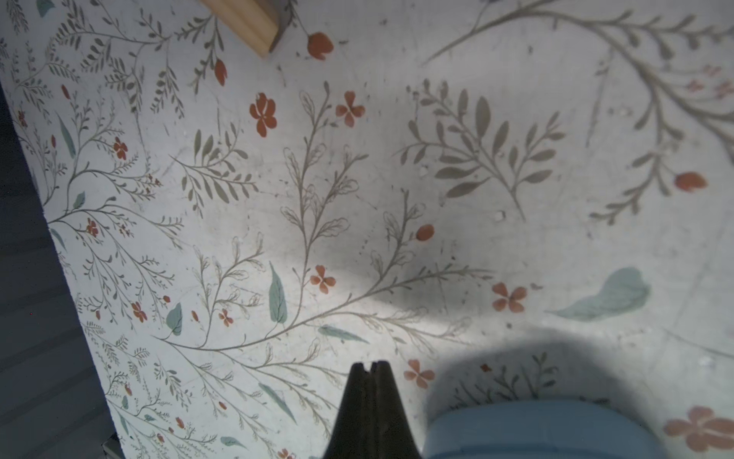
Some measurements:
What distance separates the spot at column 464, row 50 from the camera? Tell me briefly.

Along the camera's viewing axis, the spot at column 464, row 50 is 8.6 cm out.

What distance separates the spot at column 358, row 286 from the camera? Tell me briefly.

Along the camera's viewing axis, the spot at column 358, row 286 is 12.4 cm out.

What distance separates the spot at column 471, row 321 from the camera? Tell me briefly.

Along the camera's viewing axis, the spot at column 471, row 321 is 10.6 cm out.

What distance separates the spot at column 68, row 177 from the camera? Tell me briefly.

Along the camera's viewing axis, the spot at column 68, row 177 is 21.2 cm out.

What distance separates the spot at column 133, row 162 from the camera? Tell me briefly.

Along the camera's viewing axis, the spot at column 133, row 162 is 17.2 cm out.

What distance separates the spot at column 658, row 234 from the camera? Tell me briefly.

Along the camera's viewing axis, the spot at column 658, row 234 is 7.7 cm out.

